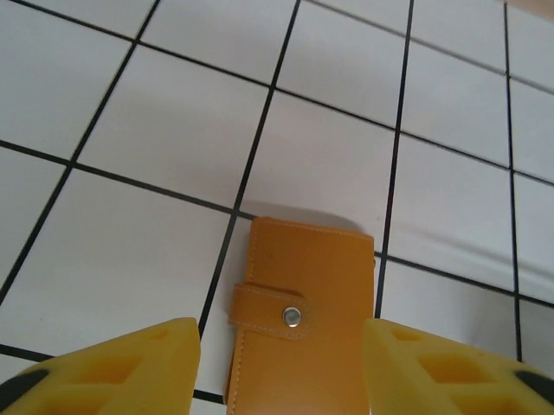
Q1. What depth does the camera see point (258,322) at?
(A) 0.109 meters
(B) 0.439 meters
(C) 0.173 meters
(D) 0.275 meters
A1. (C)

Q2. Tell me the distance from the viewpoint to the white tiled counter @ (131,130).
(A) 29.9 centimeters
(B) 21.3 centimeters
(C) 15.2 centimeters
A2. (B)

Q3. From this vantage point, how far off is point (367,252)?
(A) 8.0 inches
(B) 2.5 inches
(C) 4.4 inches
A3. (A)

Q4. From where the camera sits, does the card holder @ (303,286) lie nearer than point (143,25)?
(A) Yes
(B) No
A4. (A)

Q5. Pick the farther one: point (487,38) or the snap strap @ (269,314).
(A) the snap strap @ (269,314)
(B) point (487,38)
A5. (B)

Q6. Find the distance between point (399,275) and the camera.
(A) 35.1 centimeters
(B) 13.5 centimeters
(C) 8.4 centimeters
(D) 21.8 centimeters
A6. (D)

